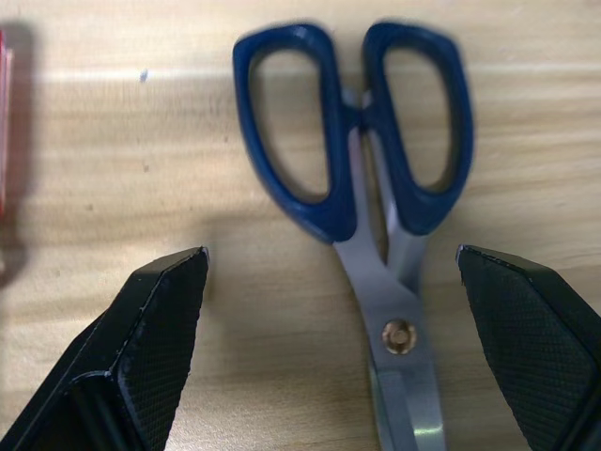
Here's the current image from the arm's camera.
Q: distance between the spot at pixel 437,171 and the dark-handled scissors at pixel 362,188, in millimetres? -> 33 mm
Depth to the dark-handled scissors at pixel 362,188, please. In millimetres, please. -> 126 mm
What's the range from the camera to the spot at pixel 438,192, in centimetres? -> 12.6 cm
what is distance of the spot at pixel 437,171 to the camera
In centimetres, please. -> 13.8 cm
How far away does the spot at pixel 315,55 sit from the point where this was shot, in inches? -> 5.5 in
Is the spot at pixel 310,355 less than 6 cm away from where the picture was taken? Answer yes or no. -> no
